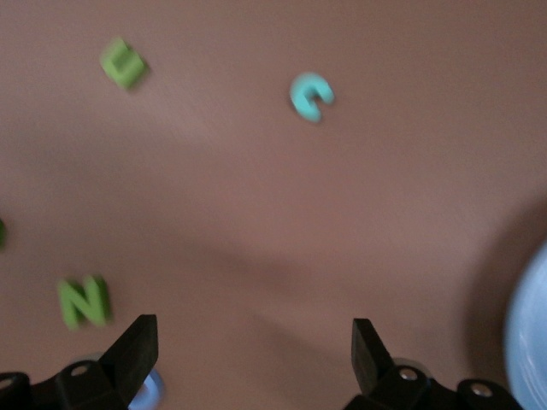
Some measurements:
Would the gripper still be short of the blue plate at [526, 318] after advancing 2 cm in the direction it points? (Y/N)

Y

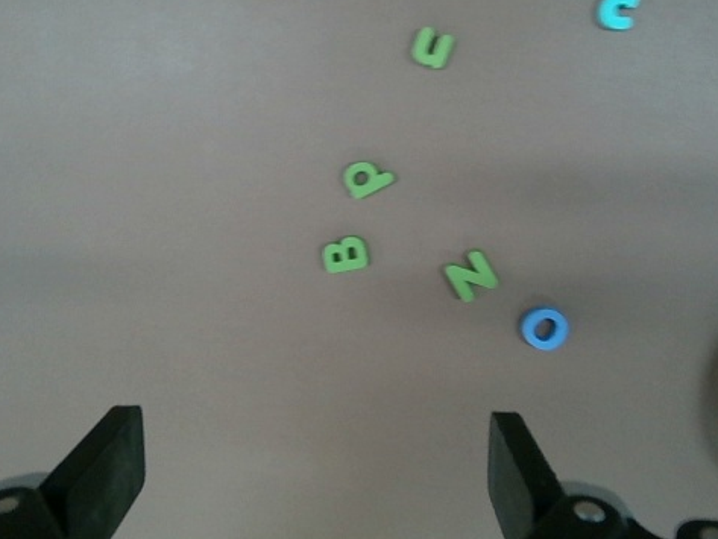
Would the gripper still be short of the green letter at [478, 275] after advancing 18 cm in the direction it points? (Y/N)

Y

